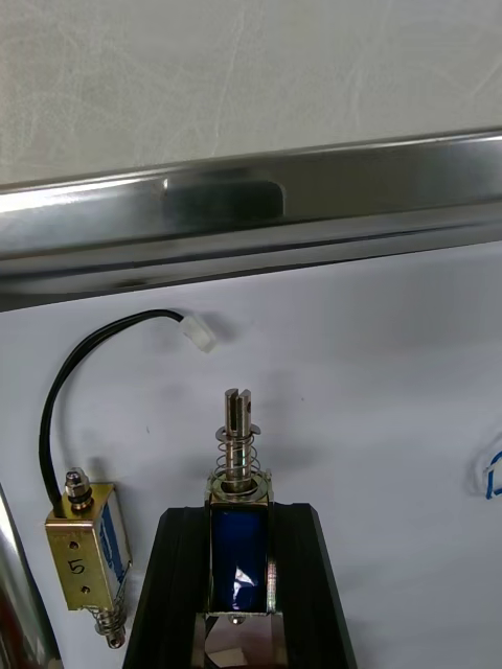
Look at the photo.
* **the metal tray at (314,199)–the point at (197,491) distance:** 9 centimetres.
